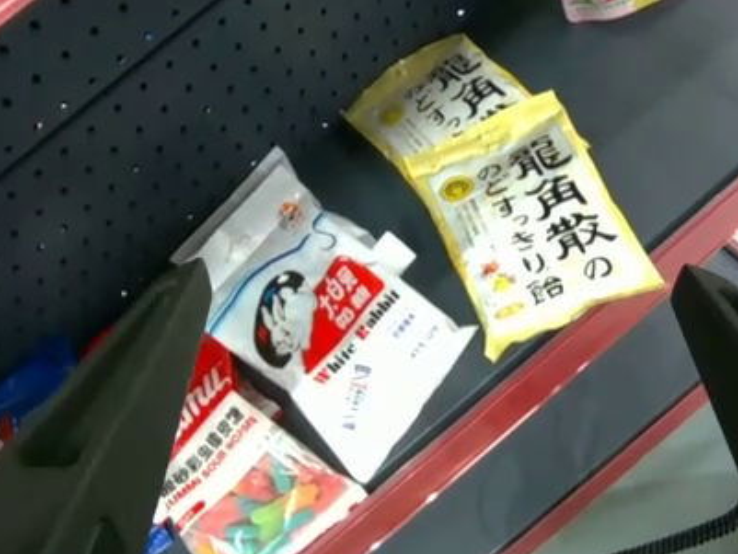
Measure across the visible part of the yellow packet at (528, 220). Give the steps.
Real size: about 12.3 cm
Edges: (452, 255), (605, 187)
Apparent size = sqrt((605 - 452)^2 + (255 - 187)^2) = 167 px
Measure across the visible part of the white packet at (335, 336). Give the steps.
Real size: about 20.7 cm
Edges: (216, 234), (420, 408)
Apparent size = sqrt((420 - 216)^2 + (408 - 234)^2) = 268 px
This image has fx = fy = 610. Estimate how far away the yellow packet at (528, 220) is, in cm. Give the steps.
Distance from the camera = focal length * real size / apparent size = 610 * 12.3 / 167 = 44.9 cm
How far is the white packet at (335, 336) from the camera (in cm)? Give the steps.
Distance from the camera = focal length * real size / apparent size = 610 * 20.7 / 268 = 47.1 cm
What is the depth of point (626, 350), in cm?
81.3
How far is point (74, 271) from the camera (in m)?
0.51
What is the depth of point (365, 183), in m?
0.54
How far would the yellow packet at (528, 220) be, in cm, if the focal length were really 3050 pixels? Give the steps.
Distance from the camera = focal length * real size / apparent size = 3050 * 12.3 / 167 = 224.6 cm
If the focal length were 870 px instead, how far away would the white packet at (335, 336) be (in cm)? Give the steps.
Distance from the camera = focal length * real size / apparent size = 870 * 20.7 / 268 = 67.2 cm
